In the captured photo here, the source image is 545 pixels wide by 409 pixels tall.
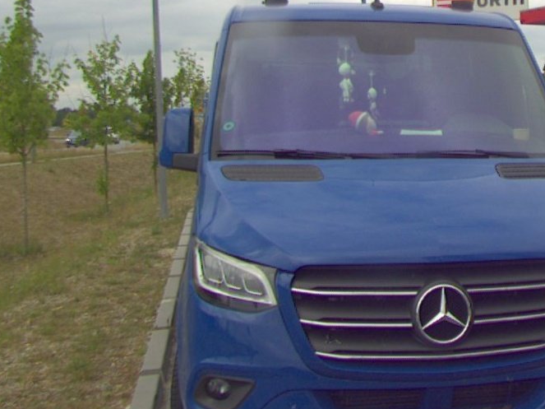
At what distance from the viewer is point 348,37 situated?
4.29 metres

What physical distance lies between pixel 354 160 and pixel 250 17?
1.22 metres

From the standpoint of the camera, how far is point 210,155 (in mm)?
3963

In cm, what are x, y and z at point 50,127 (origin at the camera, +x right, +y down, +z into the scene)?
(-511, -183, 2049)

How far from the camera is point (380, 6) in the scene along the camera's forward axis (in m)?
4.45

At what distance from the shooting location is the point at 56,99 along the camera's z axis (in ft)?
68.1

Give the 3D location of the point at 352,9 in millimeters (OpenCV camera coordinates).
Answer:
(442, -1036, 4438)

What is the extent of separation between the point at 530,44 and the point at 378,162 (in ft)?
4.96

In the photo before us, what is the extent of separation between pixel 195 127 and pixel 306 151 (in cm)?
71

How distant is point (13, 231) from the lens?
77.2 ft

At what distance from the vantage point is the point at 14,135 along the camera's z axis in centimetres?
2010

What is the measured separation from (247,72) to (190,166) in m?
1.01

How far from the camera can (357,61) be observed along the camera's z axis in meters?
4.30

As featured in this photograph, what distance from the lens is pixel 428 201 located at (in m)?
3.17

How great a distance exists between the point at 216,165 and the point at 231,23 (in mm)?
964

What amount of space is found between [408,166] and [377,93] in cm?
71

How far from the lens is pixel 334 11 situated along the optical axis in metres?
4.39

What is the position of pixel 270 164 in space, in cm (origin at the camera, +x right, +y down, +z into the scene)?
(0, -17, 357)
